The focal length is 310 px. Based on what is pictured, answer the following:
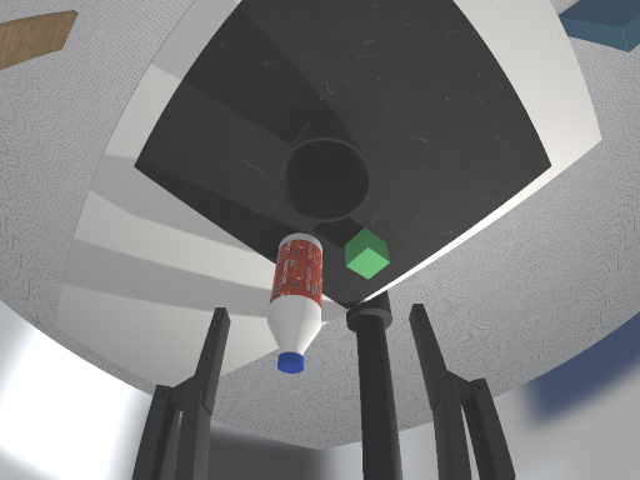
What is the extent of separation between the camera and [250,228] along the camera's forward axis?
45.3 cm

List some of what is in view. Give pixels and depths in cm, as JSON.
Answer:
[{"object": "block", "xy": [366, 254], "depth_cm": 42.2}, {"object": "bottle", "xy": [296, 299], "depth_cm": 35.9}]

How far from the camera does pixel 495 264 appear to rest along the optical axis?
1.80 meters

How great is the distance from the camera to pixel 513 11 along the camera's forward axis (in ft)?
0.79

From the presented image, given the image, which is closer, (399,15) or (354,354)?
(399,15)

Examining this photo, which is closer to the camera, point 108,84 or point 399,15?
point 399,15

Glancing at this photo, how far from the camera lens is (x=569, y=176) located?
1356 mm

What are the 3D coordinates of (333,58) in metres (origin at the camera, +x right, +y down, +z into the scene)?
(0.015, -0.203, 0.299)

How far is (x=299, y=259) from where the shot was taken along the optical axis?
0.41 meters

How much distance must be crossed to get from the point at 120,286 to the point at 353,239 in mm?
499

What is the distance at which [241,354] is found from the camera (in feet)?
2.29

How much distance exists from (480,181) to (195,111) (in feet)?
1.30

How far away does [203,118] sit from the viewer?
0.34 m

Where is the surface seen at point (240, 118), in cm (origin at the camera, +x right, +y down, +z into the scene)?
(-9.7, -14.9, 34.5)

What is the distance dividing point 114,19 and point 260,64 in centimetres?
130.5

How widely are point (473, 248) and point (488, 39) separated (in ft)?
5.40

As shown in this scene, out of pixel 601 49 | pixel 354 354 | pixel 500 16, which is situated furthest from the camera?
pixel 354 354

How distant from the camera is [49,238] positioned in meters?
1.71
